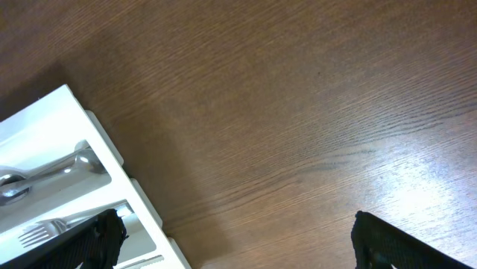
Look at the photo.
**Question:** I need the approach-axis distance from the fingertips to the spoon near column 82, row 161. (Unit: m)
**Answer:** approx. 0.223 meters

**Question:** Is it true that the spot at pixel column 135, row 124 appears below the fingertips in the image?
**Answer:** no

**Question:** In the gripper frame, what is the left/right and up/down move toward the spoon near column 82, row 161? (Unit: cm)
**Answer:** 22.2 centimeters left; 10.7 centimeters down

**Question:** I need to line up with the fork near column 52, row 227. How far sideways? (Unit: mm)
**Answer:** 294 millimeters left

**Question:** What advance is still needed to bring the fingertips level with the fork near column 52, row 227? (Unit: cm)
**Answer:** approx. 21.1 centimeters

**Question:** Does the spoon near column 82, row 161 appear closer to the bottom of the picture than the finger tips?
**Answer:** no

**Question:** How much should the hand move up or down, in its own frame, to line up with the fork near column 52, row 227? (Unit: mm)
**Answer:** 223 millimeters down

